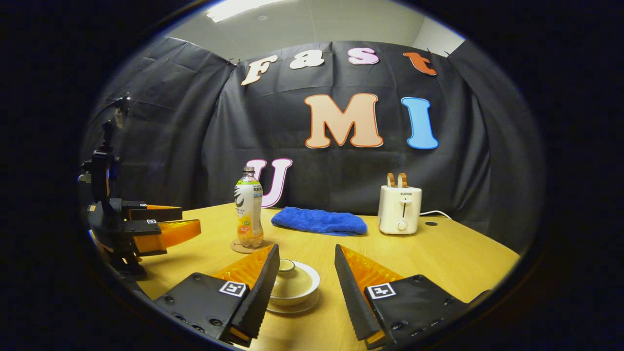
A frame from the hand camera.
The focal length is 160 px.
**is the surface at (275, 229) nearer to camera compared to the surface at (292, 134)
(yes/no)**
Yes.

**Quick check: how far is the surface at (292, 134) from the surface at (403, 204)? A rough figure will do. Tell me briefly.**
Approximately 644 mm.

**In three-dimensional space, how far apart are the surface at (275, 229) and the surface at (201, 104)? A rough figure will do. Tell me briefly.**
Somewhere around 1066 mm.

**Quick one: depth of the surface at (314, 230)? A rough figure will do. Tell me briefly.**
478 mm.

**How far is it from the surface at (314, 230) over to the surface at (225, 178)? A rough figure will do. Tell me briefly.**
roughly 747 mm

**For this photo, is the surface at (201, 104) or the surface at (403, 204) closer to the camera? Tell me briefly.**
That would be the surface at (403, 204).

